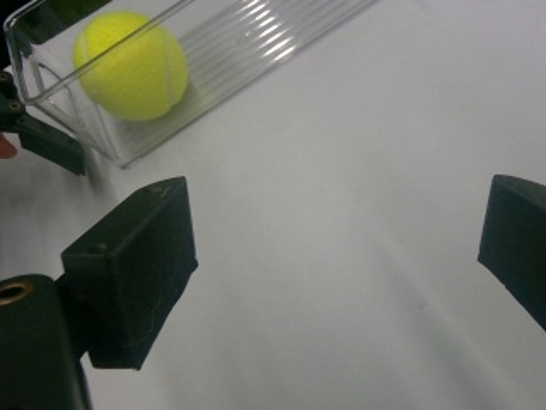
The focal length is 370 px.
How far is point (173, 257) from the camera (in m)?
0.08
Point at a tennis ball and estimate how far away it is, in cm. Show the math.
Location: (135, 82)
Edges: (101, 104), (159, 26)
Size in pixels = sqrt((159 - 101)^2 + (104 - 26)^2) = 97 px
Real size: about 6.0 cm
Distance from the camera = focal length * real size / size in pixels = 370 * 6.0 / 97 = 22.9 cm
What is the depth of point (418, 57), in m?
0.24
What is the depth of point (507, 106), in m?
0.21
